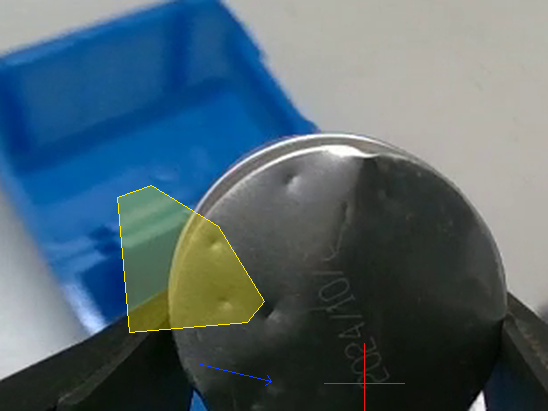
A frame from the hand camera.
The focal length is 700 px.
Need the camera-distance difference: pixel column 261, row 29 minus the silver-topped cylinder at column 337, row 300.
22.5 inches
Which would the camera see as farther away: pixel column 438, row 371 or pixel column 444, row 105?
Pixel column 444, row 105
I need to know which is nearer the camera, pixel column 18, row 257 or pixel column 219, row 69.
Pixel column 18, row 257
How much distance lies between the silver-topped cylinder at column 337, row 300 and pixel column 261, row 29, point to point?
23.7 inches
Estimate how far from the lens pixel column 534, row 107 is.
27.9 inches
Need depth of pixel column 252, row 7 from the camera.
27.5 inches
